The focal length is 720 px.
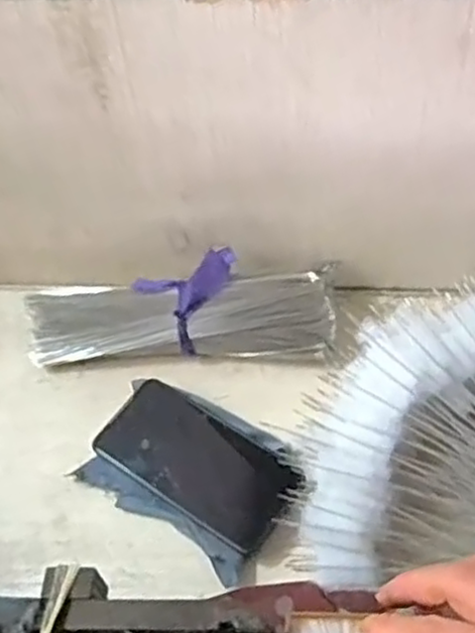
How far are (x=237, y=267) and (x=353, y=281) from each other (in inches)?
4.14

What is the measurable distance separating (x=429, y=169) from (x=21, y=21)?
30.7 centimetres

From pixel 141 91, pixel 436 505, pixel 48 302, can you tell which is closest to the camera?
pixel 436 505

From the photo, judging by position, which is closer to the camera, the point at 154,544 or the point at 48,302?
the point at 154,544

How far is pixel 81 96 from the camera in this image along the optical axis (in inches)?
22.31

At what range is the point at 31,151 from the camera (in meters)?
0.611

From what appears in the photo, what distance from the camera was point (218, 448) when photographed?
0.555 metres

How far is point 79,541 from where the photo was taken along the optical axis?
543 millimetres

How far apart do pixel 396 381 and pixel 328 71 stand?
22.5 cm

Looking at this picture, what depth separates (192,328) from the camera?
61.5cm

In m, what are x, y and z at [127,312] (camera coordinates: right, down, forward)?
(-0.093, -0.001, 0.631)

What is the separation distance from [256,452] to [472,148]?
28.7 centimetres

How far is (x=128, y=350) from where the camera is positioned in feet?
2.109

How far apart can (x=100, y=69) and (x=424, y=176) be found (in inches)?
9.96

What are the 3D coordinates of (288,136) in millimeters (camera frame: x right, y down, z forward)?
(41, -136, 572)

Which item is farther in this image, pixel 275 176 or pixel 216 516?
pixel 275 176

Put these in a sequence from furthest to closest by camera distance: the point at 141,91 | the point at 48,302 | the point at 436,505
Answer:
1. the point at 48,302
2. the point at 141,91
3. the point at 436,505

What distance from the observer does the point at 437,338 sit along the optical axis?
0.544 metres

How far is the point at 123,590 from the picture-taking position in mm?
502

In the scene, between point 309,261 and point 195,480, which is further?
point 309,261

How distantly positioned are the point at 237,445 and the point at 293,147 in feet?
0.774

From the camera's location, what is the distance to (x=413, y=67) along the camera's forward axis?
520mm

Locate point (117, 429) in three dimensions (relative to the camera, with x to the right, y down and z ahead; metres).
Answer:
(-0.095, 0.092, 0.577)
